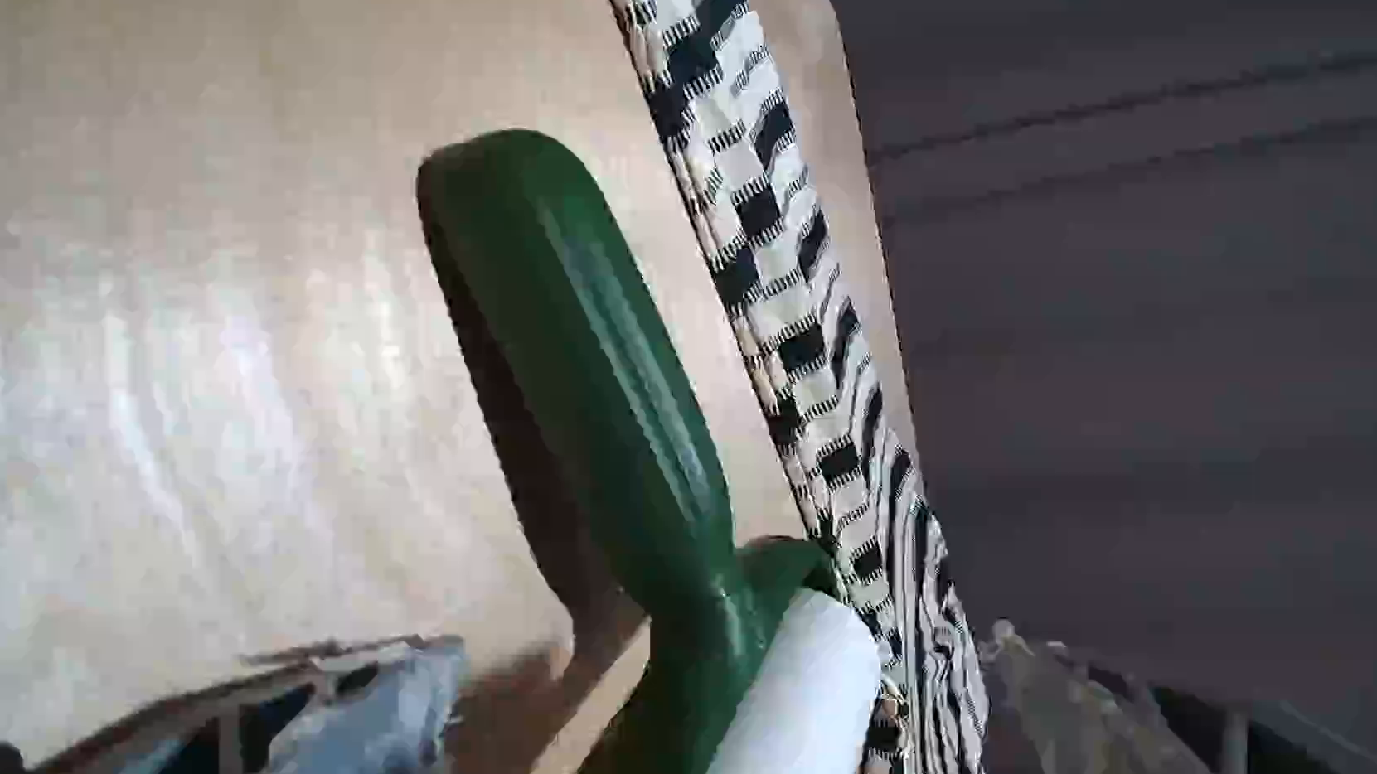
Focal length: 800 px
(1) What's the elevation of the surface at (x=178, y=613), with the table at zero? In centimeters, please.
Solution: It's 0.0cm up.
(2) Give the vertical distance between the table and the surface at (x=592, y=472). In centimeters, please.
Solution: It's 1.8cm up.
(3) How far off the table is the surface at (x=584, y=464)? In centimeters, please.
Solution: Its height is 1.7cm.
